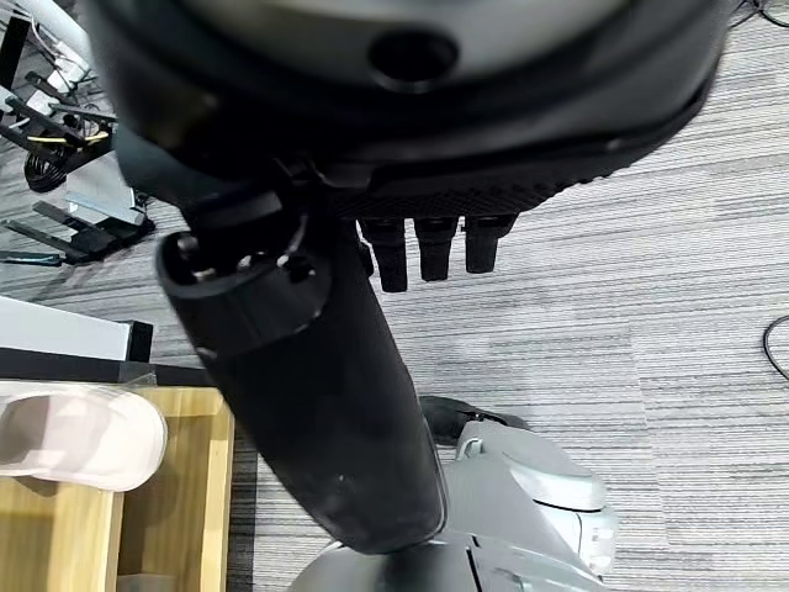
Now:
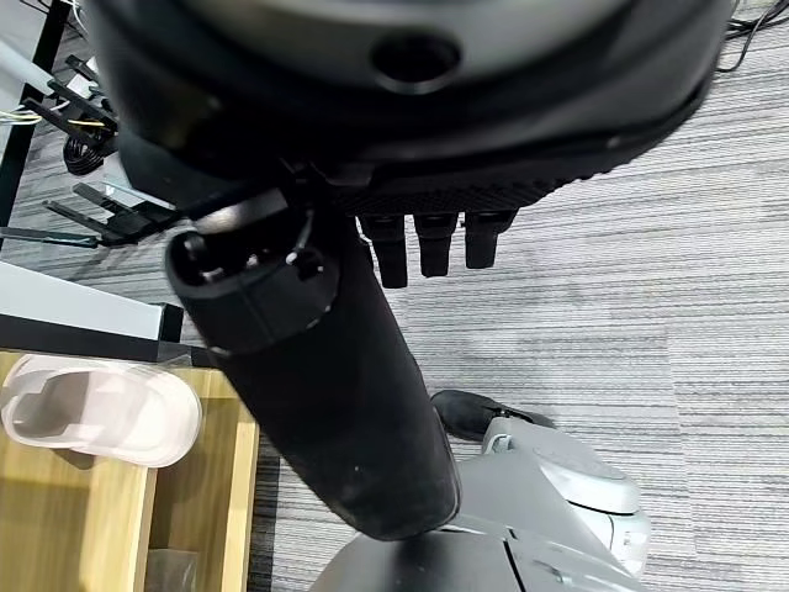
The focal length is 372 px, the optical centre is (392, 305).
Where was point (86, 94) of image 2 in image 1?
[47, 110]
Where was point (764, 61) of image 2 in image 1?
hidden
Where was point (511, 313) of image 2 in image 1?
[482, 317]
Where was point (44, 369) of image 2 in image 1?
[2, 395]
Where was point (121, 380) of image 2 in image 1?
[82, 403]
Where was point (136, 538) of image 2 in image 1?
[103, 566]
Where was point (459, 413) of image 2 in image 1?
[434, 419]
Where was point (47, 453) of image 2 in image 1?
[9, 481]
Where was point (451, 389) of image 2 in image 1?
[428, 394]
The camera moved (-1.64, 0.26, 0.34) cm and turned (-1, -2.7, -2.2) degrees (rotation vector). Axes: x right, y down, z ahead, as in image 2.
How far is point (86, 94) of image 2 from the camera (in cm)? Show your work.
In image 1: (47, 110)
Lens distortion: small
With the camera's turn undone = (47, 110) rotated by (1, 2.7, 2.2) degrees = (83, 97)
Disparity in x = 83 - 86 = -3 px, too small to triangulate
Depth ≈ 97.7 cm
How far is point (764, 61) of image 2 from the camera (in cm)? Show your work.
In image 1: hidden, so can't triangulate
Depth ≈ 58.4 cm
